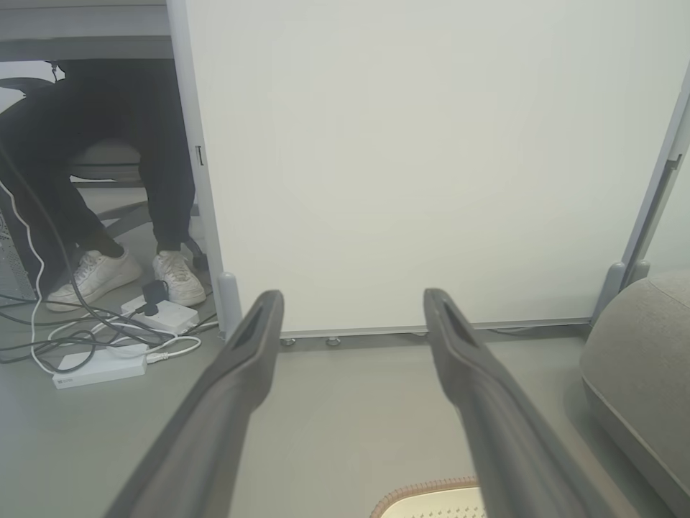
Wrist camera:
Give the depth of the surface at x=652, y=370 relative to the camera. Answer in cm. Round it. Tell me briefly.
The depth is 50 centimeters.
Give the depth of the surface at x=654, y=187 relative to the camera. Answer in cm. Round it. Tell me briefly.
The depth is 78 centimeters.
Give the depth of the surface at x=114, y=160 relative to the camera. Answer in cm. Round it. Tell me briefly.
The depth is 111 centimeters.
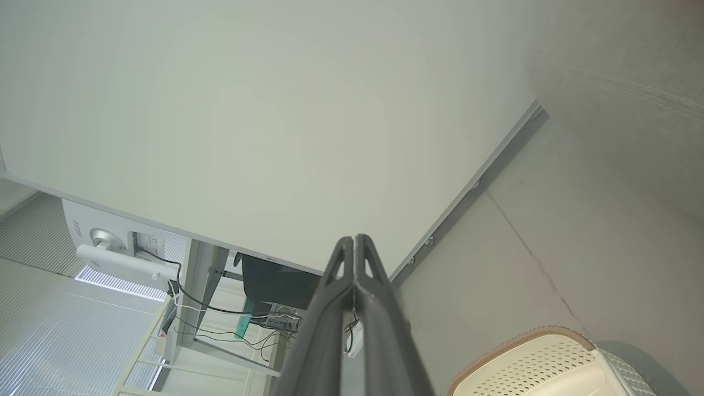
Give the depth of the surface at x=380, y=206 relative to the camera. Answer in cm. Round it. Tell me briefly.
The depth is 80 centimeters.
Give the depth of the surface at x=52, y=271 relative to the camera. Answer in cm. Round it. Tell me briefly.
The depth is 222 centimeters.
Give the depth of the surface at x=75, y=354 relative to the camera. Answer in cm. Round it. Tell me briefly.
The depth is 197 centimeters.
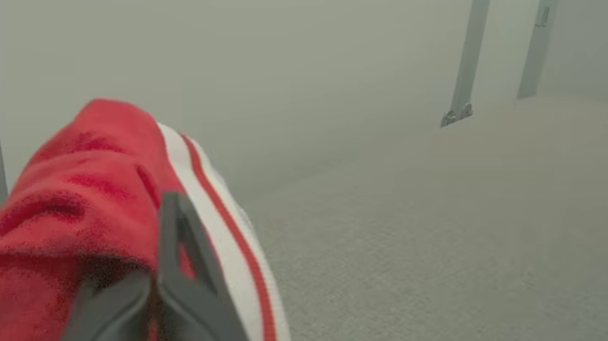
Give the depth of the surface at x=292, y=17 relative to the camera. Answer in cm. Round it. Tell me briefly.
The depth is 86 centimeters.
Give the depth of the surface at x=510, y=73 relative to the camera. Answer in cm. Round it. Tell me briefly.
The depth is 120 centimeters.
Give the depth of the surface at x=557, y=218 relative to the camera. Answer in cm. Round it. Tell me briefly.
The depth is 44 centimeters.
